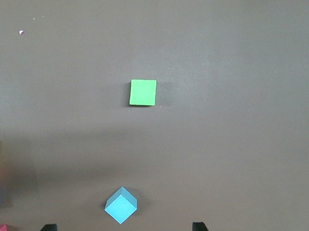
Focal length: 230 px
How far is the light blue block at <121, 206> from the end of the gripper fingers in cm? 43.9 cm
